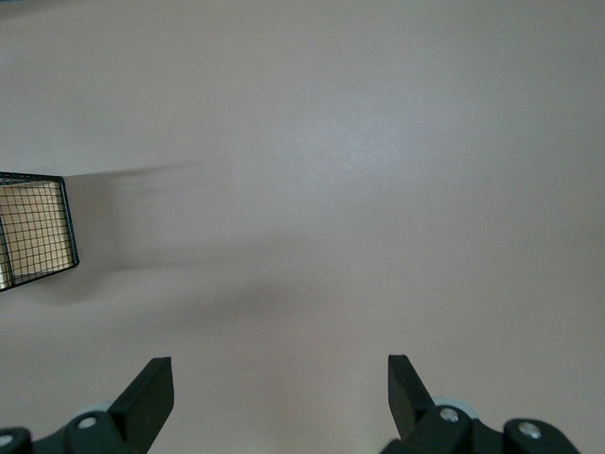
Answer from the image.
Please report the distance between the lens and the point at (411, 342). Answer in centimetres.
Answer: About 66.0 cm.
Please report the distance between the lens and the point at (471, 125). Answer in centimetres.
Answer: About 61.4 cm.
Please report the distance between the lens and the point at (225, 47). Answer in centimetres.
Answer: About 60.2 cm.
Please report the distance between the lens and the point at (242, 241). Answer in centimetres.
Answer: About 64.0 cm.
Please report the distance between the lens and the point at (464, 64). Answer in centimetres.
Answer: About 60.2 cm.
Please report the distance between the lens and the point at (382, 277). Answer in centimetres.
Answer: About 64.7 cm.
